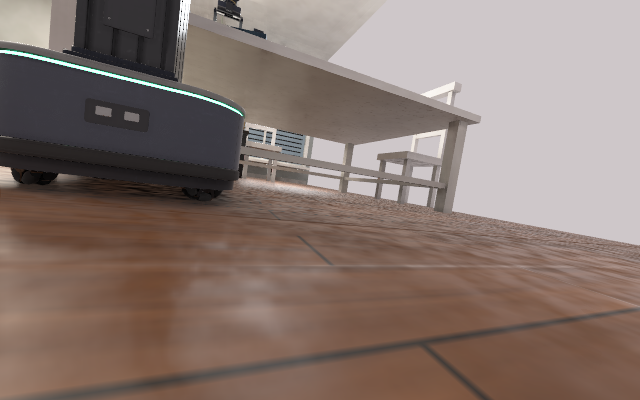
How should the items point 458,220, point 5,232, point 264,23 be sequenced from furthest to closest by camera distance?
point 264,23
point 458,220
point 5,232

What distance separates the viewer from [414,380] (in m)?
0.118

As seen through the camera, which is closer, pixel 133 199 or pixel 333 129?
pixel 133 199

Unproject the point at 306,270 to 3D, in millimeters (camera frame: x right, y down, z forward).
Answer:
(-13, 70, 242)

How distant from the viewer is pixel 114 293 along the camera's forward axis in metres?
0.155

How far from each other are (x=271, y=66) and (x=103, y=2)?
98.9cm

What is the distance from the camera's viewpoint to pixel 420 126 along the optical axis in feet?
6.888

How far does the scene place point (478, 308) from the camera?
0.211 metres

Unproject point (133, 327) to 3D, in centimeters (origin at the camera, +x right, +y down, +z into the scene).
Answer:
(-9.6, 6.6, 12.6)

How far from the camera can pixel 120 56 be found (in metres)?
0.476

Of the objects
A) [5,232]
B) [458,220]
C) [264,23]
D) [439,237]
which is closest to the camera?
[5,232]

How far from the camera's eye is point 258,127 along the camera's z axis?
3799 millimetres

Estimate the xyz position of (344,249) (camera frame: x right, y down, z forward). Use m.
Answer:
(0.034, 0.070, 0.345)

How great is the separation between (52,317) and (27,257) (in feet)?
0.347

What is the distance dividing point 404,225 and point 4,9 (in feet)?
23.120

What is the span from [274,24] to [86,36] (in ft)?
17.426

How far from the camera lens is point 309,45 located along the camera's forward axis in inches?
208.89

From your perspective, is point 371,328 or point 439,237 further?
point 439,237

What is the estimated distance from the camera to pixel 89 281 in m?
0.164

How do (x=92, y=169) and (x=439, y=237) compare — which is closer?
(x=92, y=169)

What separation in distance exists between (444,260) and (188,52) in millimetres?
1603

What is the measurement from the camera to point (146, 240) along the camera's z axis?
0.263 m

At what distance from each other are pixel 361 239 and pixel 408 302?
227 mm
